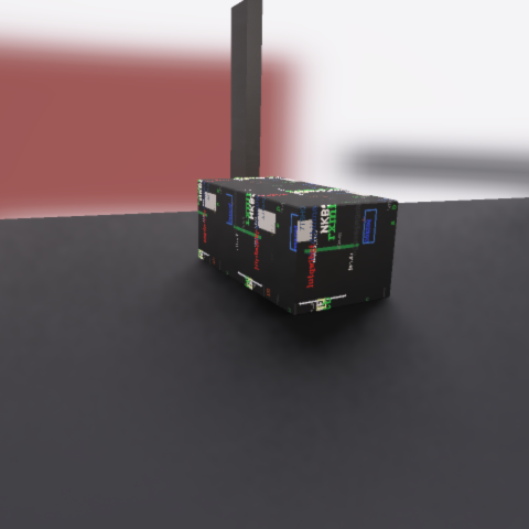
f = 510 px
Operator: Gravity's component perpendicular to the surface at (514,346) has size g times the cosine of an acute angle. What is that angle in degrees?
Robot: Around 0°
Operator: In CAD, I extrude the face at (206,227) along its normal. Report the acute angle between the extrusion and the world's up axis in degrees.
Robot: Around 90°
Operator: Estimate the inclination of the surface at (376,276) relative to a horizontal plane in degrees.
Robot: Around 90°
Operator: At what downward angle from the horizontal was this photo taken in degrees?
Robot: Around 15°
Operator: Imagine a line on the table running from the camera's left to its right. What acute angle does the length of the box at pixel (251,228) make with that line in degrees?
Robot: Around 61°
